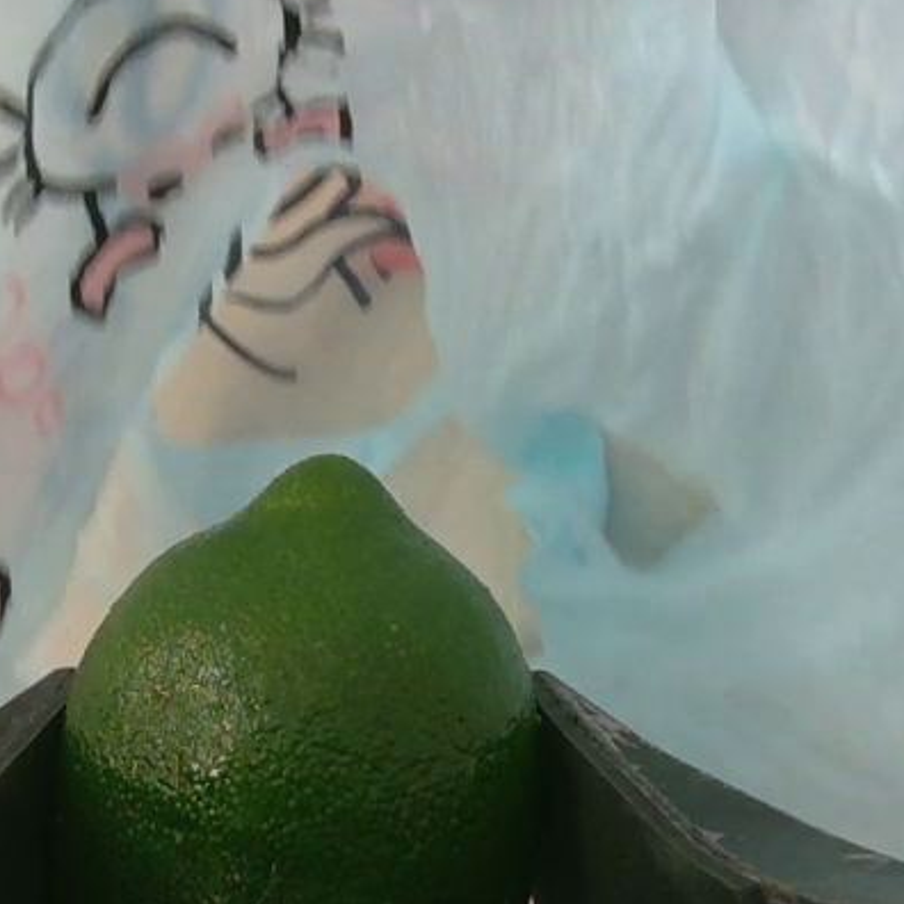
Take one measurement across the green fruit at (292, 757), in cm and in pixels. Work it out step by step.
Real size ≈ 5.4 cm
Edge pixels: (60, 757), (535, 757)
Size in the image = 535 - 60 = 475 px
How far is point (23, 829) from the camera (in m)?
0.103
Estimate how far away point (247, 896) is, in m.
0.099
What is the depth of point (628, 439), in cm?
26.3
